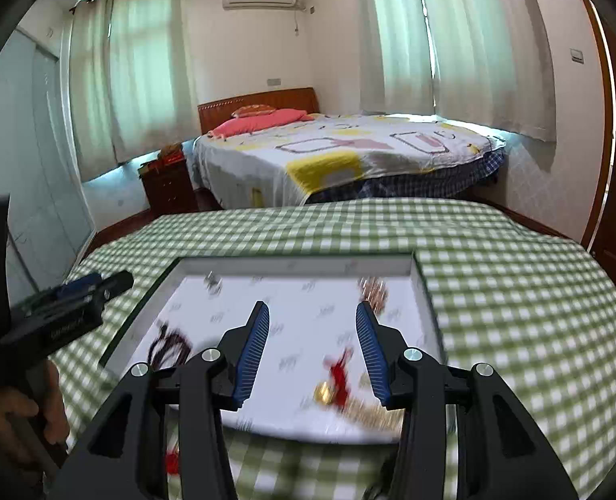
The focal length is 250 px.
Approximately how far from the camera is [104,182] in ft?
5.906

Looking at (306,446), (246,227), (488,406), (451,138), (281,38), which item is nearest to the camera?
(488,406)

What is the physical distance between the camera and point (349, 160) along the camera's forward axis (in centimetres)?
63.6

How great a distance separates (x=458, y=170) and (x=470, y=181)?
0.624ft

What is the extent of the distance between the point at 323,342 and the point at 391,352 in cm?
16.4

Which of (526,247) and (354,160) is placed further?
(354,160)

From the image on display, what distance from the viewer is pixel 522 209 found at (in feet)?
3.763

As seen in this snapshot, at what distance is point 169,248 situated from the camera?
1.445ft

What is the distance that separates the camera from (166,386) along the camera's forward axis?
0.059 metres

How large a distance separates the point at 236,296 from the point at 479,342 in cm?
28.7

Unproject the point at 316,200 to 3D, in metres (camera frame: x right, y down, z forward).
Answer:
(0.021, -0.127, 0.621)

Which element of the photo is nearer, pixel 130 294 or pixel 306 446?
pixel 306 446

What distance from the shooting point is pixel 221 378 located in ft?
0.213

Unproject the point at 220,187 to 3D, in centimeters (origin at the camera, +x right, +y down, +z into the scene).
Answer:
(-50.4, -35.8, 133.7)

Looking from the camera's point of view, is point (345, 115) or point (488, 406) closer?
point (488, 406)

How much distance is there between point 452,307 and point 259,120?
2190 millimetres

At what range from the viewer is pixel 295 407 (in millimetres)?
176

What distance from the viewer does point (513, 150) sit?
1049 mm

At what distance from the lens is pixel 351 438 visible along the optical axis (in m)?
0.146

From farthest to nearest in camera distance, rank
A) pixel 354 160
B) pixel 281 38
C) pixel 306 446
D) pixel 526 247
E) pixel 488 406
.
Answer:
pixel 281 38, pixel 354 160, pixel 526 247, pixel 306 446, pixel 488 406

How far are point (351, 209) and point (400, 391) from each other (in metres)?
0.471

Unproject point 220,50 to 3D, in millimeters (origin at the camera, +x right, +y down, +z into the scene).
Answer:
(-945, -2114, 1868)

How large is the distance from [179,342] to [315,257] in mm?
193
